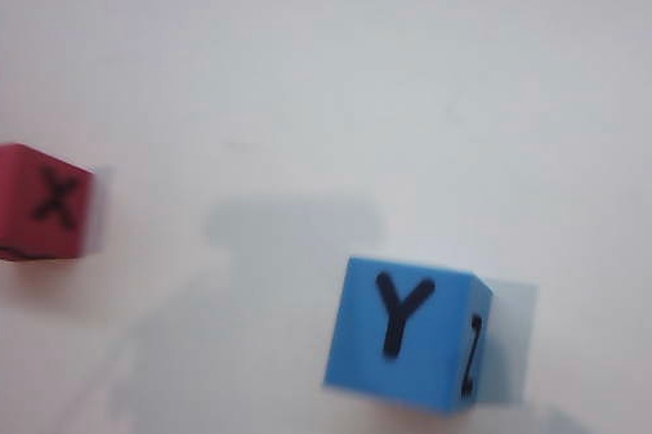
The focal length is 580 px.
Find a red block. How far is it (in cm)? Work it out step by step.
Pixel: (35, 201)
Edges: (39, 151), (39, 260)
Apparent span = 260 − 151 = 109 px
Physical span ≈ 5.8 cm
Depth = focal length × physical span / apparent span = 580 × 5.8 / 109 = 30.9 cm
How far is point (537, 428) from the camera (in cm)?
24.6
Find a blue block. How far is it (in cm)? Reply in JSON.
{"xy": [409, 331], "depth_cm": 21.6}
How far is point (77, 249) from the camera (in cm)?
33.4
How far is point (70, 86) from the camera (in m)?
0.371
